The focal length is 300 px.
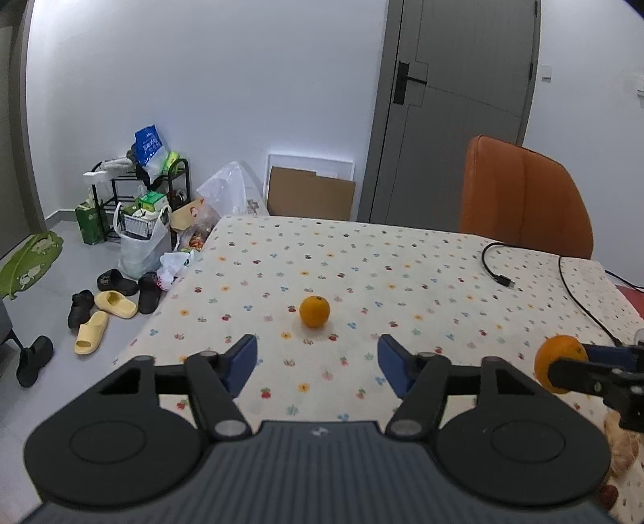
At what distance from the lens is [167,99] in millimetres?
1277

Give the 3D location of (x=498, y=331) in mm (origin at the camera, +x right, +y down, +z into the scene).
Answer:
(167, 59, 241)

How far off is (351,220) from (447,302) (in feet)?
4.473

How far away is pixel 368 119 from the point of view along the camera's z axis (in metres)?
1.337

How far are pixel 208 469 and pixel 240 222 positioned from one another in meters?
0.350

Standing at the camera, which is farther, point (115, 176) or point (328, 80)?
point (115, 176)

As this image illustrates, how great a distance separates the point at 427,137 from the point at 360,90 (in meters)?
0.407

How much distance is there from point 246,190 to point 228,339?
125.6 cm

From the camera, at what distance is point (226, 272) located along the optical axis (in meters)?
0.280

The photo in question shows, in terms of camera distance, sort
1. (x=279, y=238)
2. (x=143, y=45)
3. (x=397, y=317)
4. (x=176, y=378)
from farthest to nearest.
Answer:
(x=143, y=45), (x=279, y=238), (x=397, y=317), (x=176, y=378)

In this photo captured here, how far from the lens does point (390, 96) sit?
124.6cm

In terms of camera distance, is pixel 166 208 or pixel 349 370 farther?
pixel 166 208

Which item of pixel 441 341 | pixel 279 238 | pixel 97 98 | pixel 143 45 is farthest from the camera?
pixel 97 98

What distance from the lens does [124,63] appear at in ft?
3.711

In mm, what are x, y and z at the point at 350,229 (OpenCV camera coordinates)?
(39, -50, 382)

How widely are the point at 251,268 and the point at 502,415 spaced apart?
0.261 metres

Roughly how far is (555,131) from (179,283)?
1610 millimetres

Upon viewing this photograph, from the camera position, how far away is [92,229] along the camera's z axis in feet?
4.788

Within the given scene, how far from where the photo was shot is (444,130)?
131.3cm

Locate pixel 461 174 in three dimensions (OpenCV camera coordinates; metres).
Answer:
(0.760, -0.510, 1.429)

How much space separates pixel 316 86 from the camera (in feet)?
4.113

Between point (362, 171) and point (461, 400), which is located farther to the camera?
point (362, 171)

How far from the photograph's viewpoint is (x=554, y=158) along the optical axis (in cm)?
102.7
